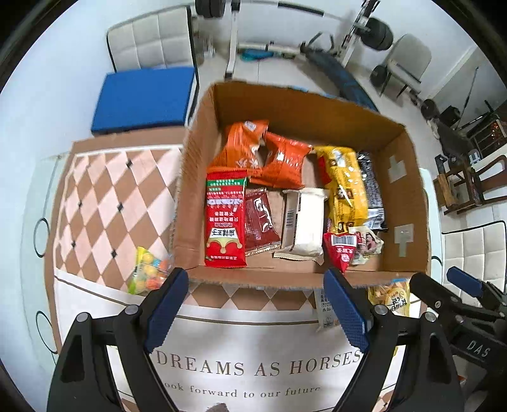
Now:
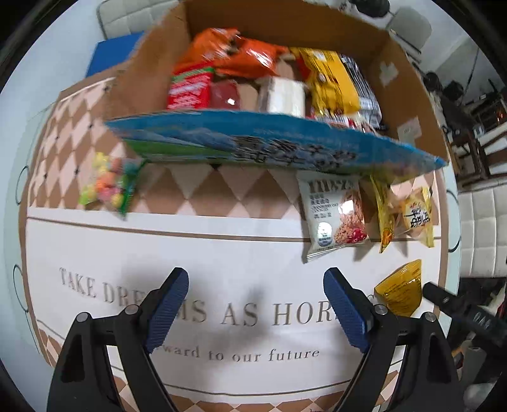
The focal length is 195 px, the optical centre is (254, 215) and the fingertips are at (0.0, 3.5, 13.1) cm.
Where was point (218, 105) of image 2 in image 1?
[253, 222]
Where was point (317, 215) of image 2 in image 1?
[324, 309]
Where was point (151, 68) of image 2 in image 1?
[193, 187]
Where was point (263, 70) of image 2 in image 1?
[291, 183]
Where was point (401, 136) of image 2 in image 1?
[397, 236]
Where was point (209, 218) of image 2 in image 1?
[248, 311]
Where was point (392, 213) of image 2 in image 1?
[378, 302]
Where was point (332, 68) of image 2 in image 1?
[350, 178]
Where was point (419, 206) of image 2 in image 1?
[399, 295]
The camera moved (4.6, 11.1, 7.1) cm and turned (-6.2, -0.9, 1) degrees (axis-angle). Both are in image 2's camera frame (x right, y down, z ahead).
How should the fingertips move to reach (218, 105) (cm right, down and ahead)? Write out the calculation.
Same point in image 1: (253, 222)
Lens distortion: too large to triangulate
Depth by eye ≈ 20.4 cm
Right of the camera ≈ -4.4 cm
Down from the camera ≈ -13.2 cm
Offset = (right, down, depth) − fingertips = (-4.4, -13.2, 20.4) − (0.0, 3.5, 13.1) = (-4.4, -16.7, 7.3) cm
Between the fingers? no
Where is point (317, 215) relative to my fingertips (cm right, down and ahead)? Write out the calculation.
Same point in image 1: (324, 309)
Lens distortion: too large to triangulate
Depth by eye ≈ 20.1 cm
Right of the camera = (x − centre x) × depth ÷ focal length = (317 − 254) × 20.1 ÷ 195 = 6.5 cm
Down from the camera = (y − centre y) × depth ÷ focal length = (215 − 215) × 20.1 ÷ 195 = 0.0 cm
Offset = (right, down, depth) − fingertips = (6.5, 0.0, 20.1) − (0.0, 3.5, 13.1) = (6.5, -3.5, 7.0) cm
Between the fingers? no
